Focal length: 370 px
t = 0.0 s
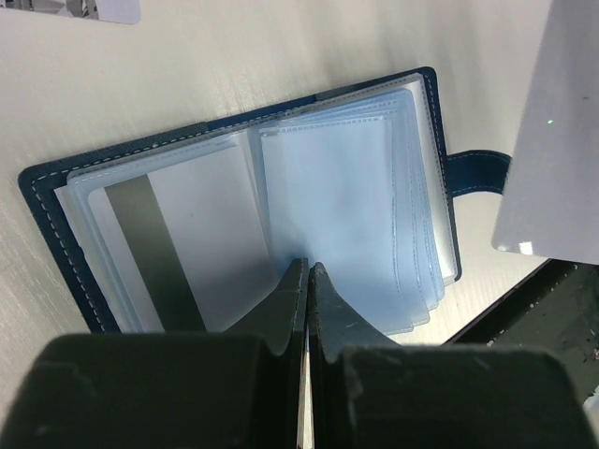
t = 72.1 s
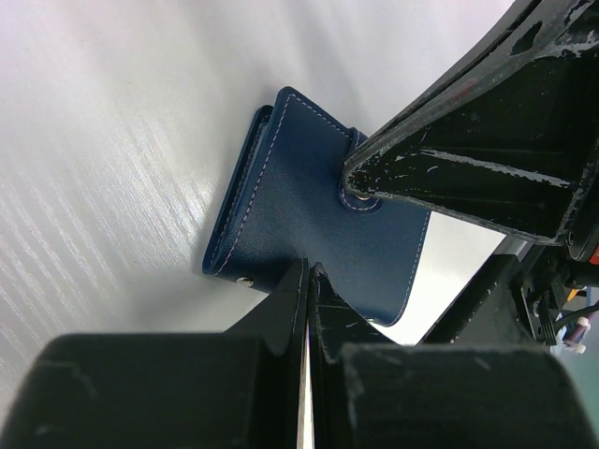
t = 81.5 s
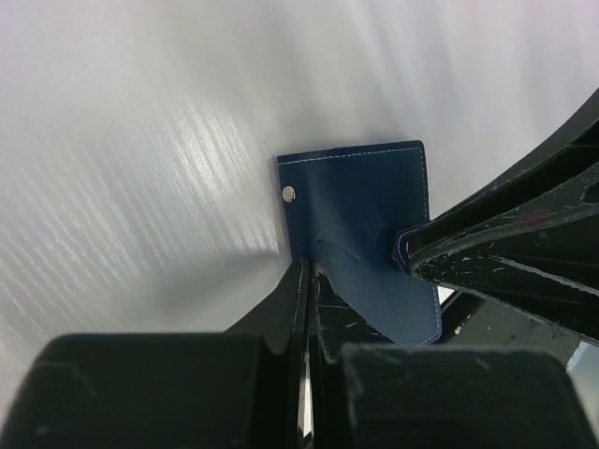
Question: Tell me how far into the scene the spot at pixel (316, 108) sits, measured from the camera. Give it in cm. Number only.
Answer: 16.4

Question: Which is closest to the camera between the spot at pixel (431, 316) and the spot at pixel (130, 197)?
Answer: spot at pixel (130, 197)

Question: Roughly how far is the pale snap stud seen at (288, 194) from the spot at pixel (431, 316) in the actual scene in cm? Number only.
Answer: 10.0

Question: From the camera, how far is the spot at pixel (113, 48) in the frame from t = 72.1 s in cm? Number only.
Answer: 12.0

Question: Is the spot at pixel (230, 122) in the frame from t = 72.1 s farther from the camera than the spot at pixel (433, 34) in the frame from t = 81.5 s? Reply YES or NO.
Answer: NO.

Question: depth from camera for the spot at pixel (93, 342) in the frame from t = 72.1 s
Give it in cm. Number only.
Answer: 3.4

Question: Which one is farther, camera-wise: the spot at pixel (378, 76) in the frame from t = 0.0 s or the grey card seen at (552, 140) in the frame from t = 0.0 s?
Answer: spot at pixel (378, 76) in the frame from t = 0.0 s

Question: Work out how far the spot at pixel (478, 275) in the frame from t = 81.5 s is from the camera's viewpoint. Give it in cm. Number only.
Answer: 14.9

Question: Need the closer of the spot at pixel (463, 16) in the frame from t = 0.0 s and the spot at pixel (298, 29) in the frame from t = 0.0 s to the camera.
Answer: spot at pixel (298, 29) in the frame from t = 0.0 s

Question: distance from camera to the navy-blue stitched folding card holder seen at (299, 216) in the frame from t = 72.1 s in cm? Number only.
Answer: 14.9

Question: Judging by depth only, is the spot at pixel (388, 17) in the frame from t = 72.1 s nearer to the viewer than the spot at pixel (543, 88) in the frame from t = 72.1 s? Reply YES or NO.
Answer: NO.

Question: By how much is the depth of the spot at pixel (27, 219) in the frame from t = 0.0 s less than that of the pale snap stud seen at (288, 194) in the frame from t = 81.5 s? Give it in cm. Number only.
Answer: 4.3

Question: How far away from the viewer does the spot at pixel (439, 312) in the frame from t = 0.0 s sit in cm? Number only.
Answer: 20.3

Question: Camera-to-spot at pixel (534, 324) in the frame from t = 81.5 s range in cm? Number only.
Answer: 27.0

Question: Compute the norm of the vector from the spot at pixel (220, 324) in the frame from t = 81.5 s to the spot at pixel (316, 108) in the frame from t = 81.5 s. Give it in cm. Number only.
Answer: 10.1

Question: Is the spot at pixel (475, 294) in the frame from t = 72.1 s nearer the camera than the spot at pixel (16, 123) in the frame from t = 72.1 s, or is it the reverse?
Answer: spot at pixel (16, 123) in the frame from t = 72.1 s

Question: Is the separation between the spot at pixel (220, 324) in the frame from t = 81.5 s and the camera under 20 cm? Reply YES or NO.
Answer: YES.

